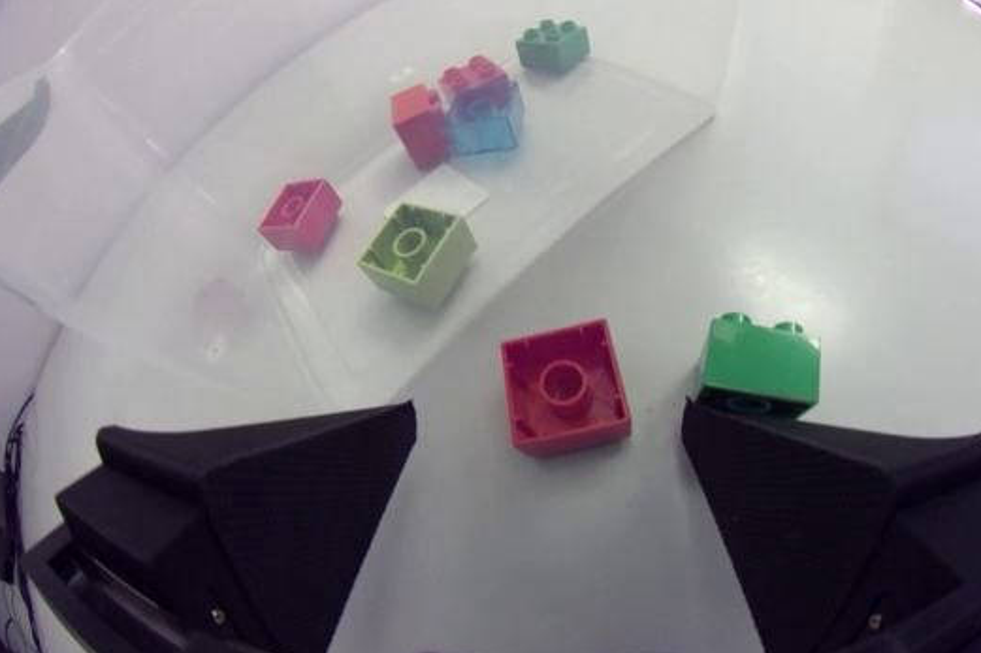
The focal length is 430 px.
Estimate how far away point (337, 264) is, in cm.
18.6
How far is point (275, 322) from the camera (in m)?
0.177
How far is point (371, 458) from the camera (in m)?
0.080
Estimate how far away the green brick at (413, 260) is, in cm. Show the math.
True size: about 3.4 cm
Endpoints: (396, 293), (440, 210)
Size in the image = sqrt((440 - 396)^2 + (293 - 210)^2) = 94 px
Distance = focal length * true size / size in the image = 430 * 3.4 / 94 = 15.6 cm
